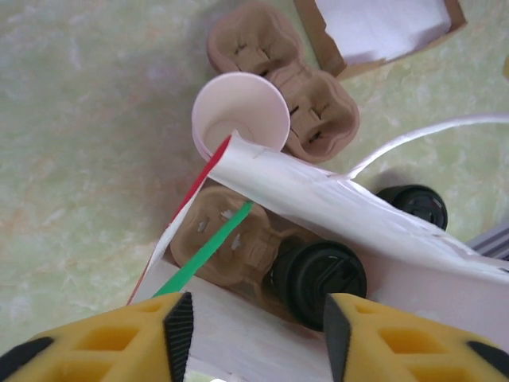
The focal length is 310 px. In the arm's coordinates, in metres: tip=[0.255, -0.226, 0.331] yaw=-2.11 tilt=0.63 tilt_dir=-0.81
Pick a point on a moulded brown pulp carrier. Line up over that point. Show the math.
Moulded brown pulp carrier: at (230, 247)
Spot straight below the gripper: (211, 236)
Offset right in the picture ≈ 0.024 m
Offset up in the picture ≈ -0.015 m
Picture right, in the arm's axes = (cos(yaw), sin(yaw)) = (cos(-2.11), sin(-2.11)) = (-0.513, -0.858)
Picture up, in the arm's axes = (-sin(yaw), cos(yaw)) = (0.858, -0.513)
Move = offset right × picture right + offset up × picture up = 0.024 × (-0.513, -0.858) + (-0.015) × (0.858, -0.513) = (-0.025, -0.013) m
Target = tip + move = (0.255, -0.226) + (-0.025, -0.013) = (0.230, -0.239) m
Distance to move = √((-0.025)² + (-0.013)²) = 0.028 m
Lined up before the move (within 0.02 m)? 0.028 ≥ 0.02, so no
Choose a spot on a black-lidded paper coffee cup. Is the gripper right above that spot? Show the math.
Black-lidded paper coffee cup: at (319, 278)
Spot straight below the gripper: (211, 236)
Offset right in the picture ≈ 0.096 m
Offset up in the picture ≈ -0.032 m
Picture right, in the arm's axes = (cos(yaw), sin(yaw)) = (cos(-2.11), sin(-2.11)) = (-0.513, -0.858)
Picture up, in the arm's axes = (-sin(yaw), cos(yaw)) = (0.858, -0.513)
Move = offset right × picture right + offset up × picture up = 0.096 × (-0.513, -0.858) + (-0.032) × (0.858, -0.513) = (-0.077, -0.066) m
Target = tip + move = (0.255, -0.226) + (-0.077, -0.066) = (0.178, -0.292) m
Distance to move = √((-0.077)² + (-0.066)²) = 0.101 m
Lined up (within 0.02 m)? 0.101 ≥ 0.02, so no
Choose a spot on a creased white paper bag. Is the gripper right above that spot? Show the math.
Creased white paper bag: at (342, 207)
Spot straight below the gripper: (211, 236)
Offset right in the picture ≈ 0.081 m
Offset up in the picture ≈ 0.031 m
Picture right, in the arm's axes = (cos(yaw), sin(yaw)) = (cos(-2.11), sin(-2.11)) = (-0.513, -0.858)
Picture up, in the arm's axes = (-sin(yaw), cos(yaw)) = (0.858, -0.513)
Move = offset right × picture right + offset up × picture up = 0.081 × (-0.513, -0.858) + 0.031 × (0.858, -0.513) = (-0.015, -0.085) m
Target = tip + move = (0.255, -0.226) + (-0.015, -0.085) = (0.240, -0.311) m
Distance to move = √((-0.015)² + (-0.085)²) = 0.086 m
Lined up (within 0.02 m)? 0.086 ≥ 0.02, so no
